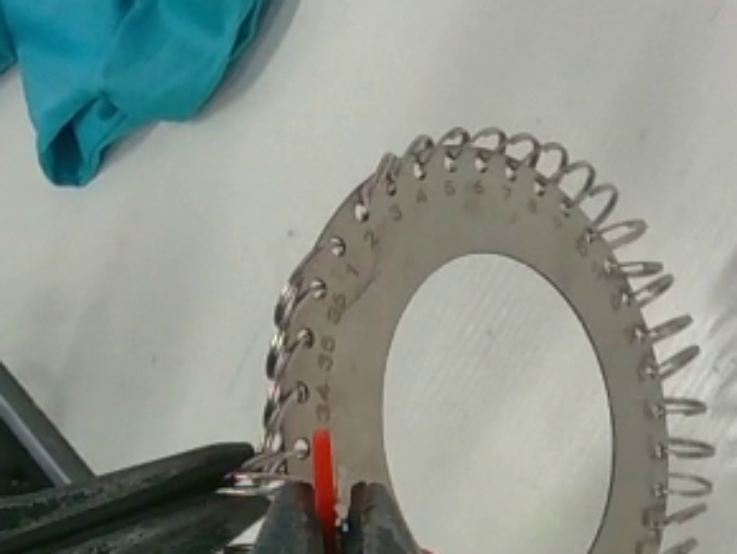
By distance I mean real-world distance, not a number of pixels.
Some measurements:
Query: What is the Euclidean distance between pixel (504, 390) and pixel (115, 405)?
Result: 23.6cm.
Query: What is the Euclidean distance between pixel (707, 224) and pixel (598, 415)?
Result: 7.4cm.
Query: What is the Euclidean distance between pixel (158, 204) and pixel (252, 273)?
Result: 8.1cm.
Query: Am I right that pixel (700, 418) is closer to the camera than pixel (252, 273), or not? Reply YES or NO.
Result: YES.
